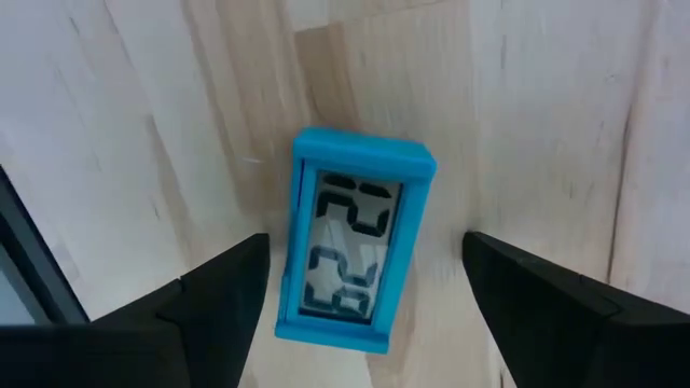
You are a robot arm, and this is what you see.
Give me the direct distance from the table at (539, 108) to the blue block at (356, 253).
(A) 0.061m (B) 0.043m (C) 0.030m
(A) 0.061m
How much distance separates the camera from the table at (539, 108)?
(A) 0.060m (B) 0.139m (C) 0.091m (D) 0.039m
(C) 0.091m
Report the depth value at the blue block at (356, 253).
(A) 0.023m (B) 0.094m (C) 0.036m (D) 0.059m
(B) 0.094m
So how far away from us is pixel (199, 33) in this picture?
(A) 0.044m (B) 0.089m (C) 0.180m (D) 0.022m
(B) 0.089m
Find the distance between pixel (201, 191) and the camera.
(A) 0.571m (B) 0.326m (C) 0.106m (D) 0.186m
(C) 0.106m
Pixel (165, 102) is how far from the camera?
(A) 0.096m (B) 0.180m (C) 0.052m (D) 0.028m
(A) 0.096m
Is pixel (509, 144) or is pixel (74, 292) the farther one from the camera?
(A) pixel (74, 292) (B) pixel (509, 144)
(A) pixel (74, 292)
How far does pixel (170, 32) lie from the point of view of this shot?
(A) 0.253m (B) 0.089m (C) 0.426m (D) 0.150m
(B) 0.089m
